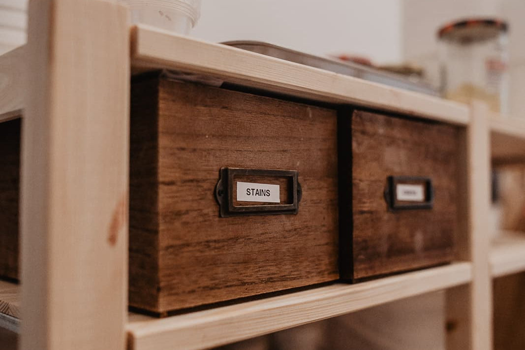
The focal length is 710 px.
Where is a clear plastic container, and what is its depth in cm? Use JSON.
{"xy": [476, 61], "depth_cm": 110.3}
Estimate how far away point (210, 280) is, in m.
0.559
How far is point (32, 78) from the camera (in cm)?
49.2
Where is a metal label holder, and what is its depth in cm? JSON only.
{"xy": [254, 209], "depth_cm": 58.3}
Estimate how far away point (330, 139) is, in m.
0.661
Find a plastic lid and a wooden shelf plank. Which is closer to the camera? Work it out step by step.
Plastic lid: pixel (472, 30), depth ≈ 107.1 cm
Wooden shelf plank: pixel (281, 75), depth ≈ 58.9 cm
Depths: 58.9 < 107.1
Answer: wooden shelf plank
